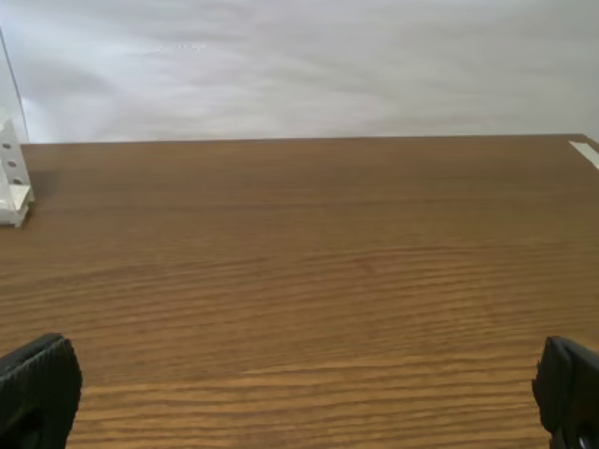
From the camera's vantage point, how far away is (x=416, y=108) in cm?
65.1

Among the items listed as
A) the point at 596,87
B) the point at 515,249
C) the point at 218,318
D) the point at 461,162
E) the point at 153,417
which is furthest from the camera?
the point at 596,87

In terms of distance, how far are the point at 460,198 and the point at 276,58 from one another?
0.904 feet

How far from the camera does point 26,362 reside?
8.5 cm

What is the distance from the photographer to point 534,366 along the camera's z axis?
0.330m

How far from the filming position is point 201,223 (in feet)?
1.515

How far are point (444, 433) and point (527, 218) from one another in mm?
298

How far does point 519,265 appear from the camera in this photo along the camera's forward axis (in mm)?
430

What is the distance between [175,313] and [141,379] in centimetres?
6.2

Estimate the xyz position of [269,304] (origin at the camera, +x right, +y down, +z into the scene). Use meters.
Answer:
(-0.023, 0.062, 0.370)

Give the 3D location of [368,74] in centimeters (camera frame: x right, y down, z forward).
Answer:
(9.0, -19.4, 61.2)

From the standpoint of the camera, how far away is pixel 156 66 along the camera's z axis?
0.562 meters

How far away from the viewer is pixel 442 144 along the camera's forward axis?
0.653 metres

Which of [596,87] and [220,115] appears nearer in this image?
[220,115]

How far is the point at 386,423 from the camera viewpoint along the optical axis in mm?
288

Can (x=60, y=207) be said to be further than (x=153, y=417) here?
Yes

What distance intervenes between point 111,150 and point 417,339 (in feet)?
1.416

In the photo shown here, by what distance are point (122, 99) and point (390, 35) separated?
13.31 inches

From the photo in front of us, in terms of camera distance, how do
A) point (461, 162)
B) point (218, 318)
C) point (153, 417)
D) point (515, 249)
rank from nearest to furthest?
1. point (153, 417)
2. point (218, 318)
3. point (515, 249)
4. point (461, 162)

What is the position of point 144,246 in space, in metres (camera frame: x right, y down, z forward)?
(-0.137, 0.019, 0.426)

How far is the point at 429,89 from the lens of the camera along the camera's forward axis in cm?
63.7

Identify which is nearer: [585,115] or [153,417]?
[153,417]

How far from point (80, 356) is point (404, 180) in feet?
1.272
